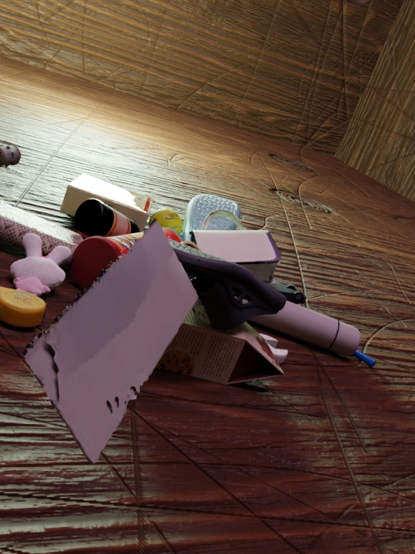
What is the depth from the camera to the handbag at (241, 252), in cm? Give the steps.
Edges: (191, 232), (274, 274)
True size across the line of sight ≈ 16.9 cm
Apparent size = sqrt((274 - 191)^2 + (274 - 232)^2) = 93 px
Focal length ≈ 710 px
Depth = focal length * true size / apparent size = 710 * 16.9 / 93 = 129.0 cm
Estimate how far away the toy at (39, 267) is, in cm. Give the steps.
Edges: (38, 235), (16, 288)
True size across the line of sight ≈ 8.0 cm
Apparent size = sqrt((38 - 16)^2 + (288 - 235)^2) = 57 px
Depth = focal length * true size / apparent size = 710 * 8.0 / 57 = 99.6 cm
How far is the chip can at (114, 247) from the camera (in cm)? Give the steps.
Edges: (74, 280), (172, 231)
True size across the line of sight ≈ 17.2 cm
Apparent size = sqrt((172 - 74)^2 + (280 - 231)^2) = 110 px
Depth = focal length * true size / apparent size = 710 * 17.2 / 110 = 111.0 cm
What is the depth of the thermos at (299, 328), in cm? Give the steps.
Edges: (254, 317), (353, 354)
True size across the line of sight ≈ 17.3 cm
Apparent size = sqrt((353 - 254)^2 + (354 - 317)^2) = 106 px
Depth = focal length * true size / apparent size = 710 * 17.3 / 106 = 115.9 cm
